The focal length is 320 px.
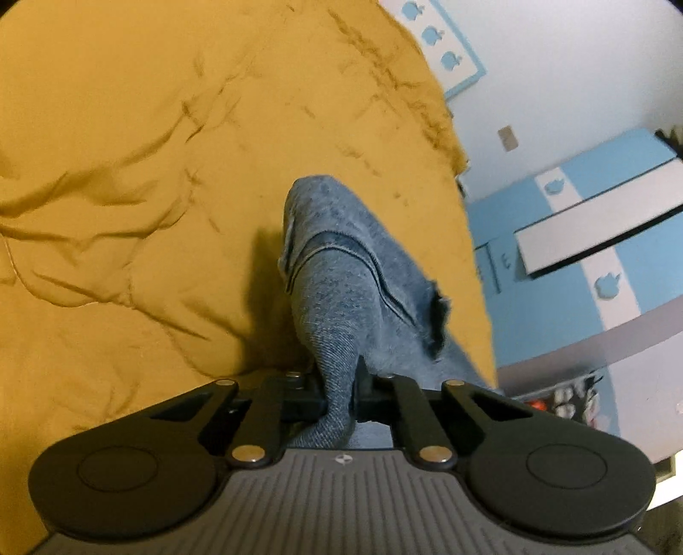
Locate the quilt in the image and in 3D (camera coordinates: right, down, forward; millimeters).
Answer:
(150, 171), at (-125, -71, 163)

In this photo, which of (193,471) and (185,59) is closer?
(193,471)

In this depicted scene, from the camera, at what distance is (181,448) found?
0.054 metres

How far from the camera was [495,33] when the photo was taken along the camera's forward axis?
1.179 m

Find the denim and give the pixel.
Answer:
(342, 273)

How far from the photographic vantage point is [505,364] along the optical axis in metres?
1.284

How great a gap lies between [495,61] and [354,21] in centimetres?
101.9

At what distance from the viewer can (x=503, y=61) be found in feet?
4.244

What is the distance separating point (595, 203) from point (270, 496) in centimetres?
190.1

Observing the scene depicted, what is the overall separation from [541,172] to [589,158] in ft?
1.257

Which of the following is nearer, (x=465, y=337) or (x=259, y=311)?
(x=259, y=311)

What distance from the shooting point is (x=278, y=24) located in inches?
16.61

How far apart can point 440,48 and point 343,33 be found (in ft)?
2.951

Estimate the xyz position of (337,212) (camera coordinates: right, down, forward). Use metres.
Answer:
(-0.004, -0.038, 0.168)

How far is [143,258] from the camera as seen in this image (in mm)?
147

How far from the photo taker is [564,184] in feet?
5.046

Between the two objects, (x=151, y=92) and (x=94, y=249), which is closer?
(x=94, y=249)

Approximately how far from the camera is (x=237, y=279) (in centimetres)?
19.6

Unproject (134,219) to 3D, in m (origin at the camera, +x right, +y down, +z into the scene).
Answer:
(-0.120, -0.036, 0.146)
